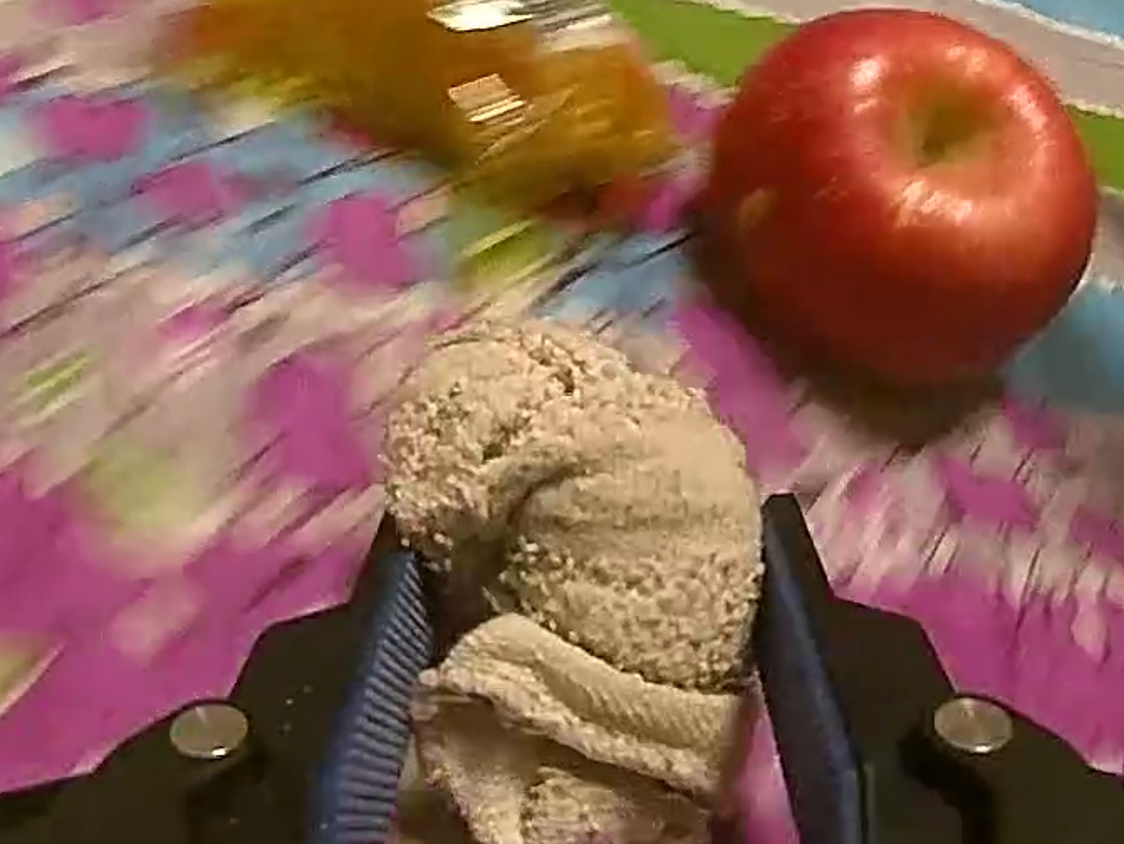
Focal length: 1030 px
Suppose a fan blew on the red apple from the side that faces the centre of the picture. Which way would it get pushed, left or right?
Right.
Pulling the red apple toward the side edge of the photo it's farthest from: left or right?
Left.
